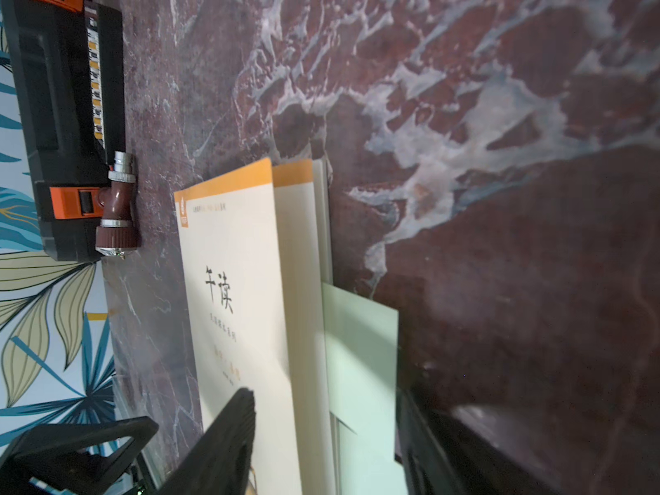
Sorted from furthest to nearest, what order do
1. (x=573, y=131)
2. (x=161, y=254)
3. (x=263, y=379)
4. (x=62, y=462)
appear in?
(x=161, y=254) → (x=62, y=462) → (x=263, y=379) → (x=573, y=131)

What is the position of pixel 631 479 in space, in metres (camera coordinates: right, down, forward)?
(0.066, 0.047, 0.063)

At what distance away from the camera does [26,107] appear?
0.33 m

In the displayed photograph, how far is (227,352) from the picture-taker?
0.540ft

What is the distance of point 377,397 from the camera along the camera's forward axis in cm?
10.5

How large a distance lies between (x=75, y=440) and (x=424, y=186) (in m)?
0.25

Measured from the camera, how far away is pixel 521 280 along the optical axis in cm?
7.1

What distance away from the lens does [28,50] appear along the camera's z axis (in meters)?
0.31

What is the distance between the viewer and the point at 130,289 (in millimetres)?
395

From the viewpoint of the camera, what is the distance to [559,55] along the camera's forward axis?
2.38 inches

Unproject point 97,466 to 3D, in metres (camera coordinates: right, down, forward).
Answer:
(-0.171, 0.150, 0.203)

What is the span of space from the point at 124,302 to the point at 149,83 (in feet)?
1.10

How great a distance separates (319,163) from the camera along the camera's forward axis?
11.2 centimetres

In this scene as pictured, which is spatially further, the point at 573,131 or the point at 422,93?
the point at 422,93

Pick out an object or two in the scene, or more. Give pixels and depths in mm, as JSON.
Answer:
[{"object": "maroon metal connector", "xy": [115, 205], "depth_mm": 293}, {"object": "pale green paper sticky note", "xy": [359, 343], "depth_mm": 107}]

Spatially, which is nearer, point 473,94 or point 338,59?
point 473,94

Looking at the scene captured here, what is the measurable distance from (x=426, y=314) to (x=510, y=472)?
0.04 m

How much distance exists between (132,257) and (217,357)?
0.865 ft
